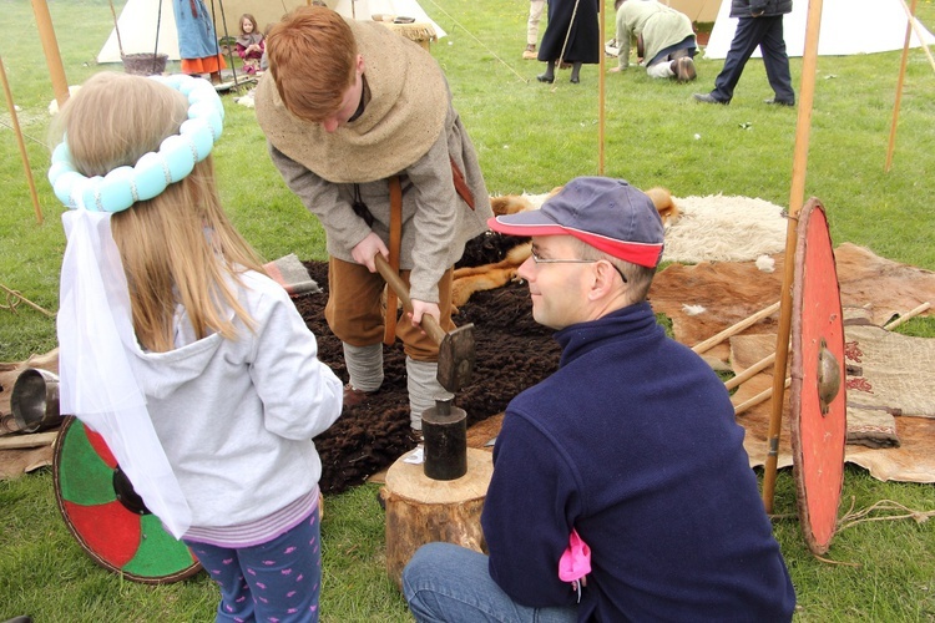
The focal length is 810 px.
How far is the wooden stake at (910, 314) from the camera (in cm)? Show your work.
Edge pixels: (884, 329), (930, 303)
Physical size ≈ 26.6 cm
Size in the image = √((930 - 884)² + (329 - 303)²) = 53 px
Distance from the camera = focal length × physical size / size in the image = 810 × 26.6 / 53 = 406.5 cm
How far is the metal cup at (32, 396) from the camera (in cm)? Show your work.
Edge pixels: (35, 367), (35, 432)
Physical size ≈ 19.1 cm
Size in the image = 432 - 367 = 65 px
Distance from the camera = focal length × physical size / size in the image = 810 × 19.1 / 65 = 238.0 cm
